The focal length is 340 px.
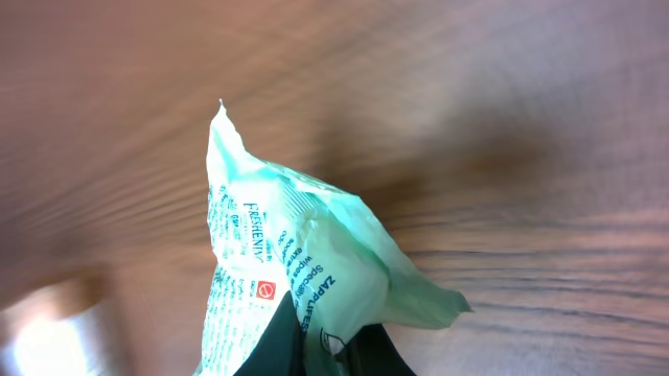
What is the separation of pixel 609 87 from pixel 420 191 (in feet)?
0.26

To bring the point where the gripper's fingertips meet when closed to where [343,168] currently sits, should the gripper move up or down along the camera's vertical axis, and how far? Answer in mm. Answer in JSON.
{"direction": "up", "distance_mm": 44}

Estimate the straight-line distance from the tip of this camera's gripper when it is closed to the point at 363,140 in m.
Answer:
0.09

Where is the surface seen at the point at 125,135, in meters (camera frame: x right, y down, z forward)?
(-0.143, -0.036, 0.234)

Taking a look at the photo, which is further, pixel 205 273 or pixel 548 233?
pixel 205 273

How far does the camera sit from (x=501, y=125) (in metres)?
0.14

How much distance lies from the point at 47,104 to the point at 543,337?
0.37 meters

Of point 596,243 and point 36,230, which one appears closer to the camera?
point 596,243

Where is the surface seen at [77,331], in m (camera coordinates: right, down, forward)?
(-0.176, 0.101, 0.233)

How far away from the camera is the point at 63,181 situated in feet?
0.90

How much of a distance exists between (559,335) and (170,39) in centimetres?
25.2

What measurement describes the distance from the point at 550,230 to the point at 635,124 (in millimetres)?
47

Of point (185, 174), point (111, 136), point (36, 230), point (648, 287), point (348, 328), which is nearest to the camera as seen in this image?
point (348, 328)

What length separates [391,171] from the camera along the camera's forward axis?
15.7cm

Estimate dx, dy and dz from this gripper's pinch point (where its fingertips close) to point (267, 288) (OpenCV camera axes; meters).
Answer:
(-0.020, -0.003, 0.010)

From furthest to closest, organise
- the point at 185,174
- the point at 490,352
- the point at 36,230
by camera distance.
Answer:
the point at 36,230 > the point at 185,174 > the point at 490,352

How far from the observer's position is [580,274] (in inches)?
5.15

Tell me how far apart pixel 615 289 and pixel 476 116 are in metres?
0.08

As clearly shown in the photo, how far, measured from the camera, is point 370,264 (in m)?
0.08

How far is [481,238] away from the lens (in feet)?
0.47

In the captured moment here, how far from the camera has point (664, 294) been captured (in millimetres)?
121

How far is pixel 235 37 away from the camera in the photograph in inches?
7.23

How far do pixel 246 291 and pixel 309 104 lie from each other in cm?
9.8

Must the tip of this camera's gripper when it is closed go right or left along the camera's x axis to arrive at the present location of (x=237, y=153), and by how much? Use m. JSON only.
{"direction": "left", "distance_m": 0.030}

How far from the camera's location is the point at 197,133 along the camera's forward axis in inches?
8.08

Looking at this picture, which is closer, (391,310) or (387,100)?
(391,310)

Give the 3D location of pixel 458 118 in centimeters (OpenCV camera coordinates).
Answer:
(5.3, -2.9, 14.2)
